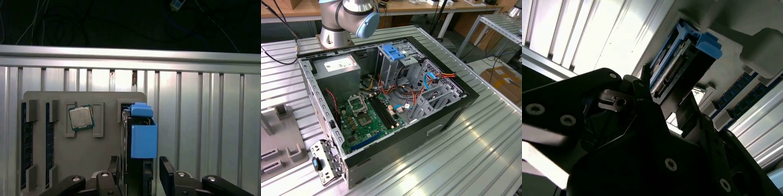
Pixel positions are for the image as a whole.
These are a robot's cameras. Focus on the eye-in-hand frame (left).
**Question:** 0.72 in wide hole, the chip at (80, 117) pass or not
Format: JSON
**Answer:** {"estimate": false}

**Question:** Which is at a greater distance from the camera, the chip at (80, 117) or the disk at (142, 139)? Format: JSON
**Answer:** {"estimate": "chip"}

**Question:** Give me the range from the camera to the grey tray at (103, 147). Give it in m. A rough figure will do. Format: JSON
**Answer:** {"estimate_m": 0.28}

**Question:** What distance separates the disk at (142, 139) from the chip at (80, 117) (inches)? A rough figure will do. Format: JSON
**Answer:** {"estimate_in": 6}

